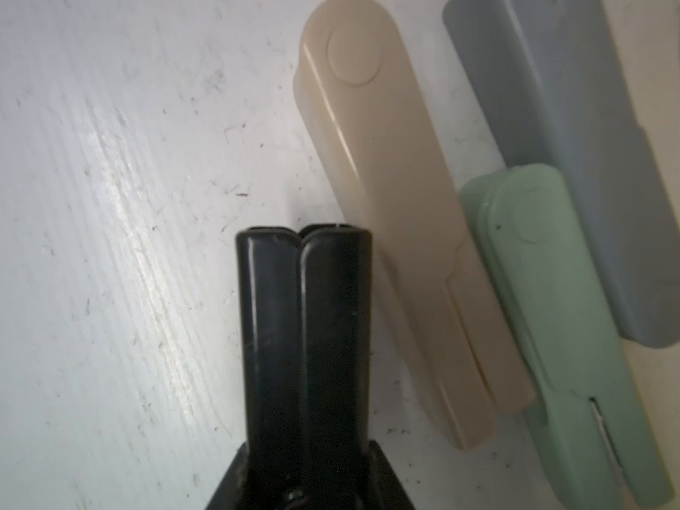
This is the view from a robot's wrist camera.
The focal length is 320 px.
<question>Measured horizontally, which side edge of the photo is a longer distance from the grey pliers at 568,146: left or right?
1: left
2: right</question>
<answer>1</answer>
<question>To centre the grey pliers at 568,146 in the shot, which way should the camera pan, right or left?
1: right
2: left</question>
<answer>1</answer>
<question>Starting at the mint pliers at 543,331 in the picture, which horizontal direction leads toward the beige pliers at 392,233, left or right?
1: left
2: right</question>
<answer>1</answer>
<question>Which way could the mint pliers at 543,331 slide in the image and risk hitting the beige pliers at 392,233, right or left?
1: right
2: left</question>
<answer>2</answer>
